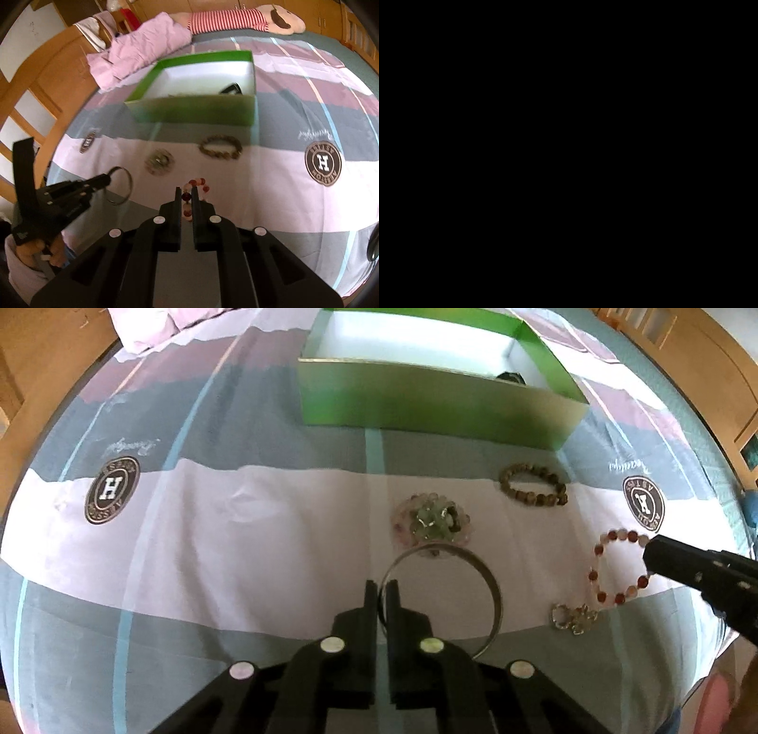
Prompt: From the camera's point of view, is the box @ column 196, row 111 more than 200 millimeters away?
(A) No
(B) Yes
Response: B

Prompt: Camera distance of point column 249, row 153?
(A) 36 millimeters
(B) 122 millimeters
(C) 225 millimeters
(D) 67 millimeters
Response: C

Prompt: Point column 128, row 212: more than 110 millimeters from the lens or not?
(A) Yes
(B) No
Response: A

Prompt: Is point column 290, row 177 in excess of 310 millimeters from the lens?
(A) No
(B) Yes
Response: A

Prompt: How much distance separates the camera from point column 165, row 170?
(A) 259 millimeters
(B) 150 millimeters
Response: A

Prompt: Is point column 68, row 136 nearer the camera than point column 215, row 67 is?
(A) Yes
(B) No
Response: B

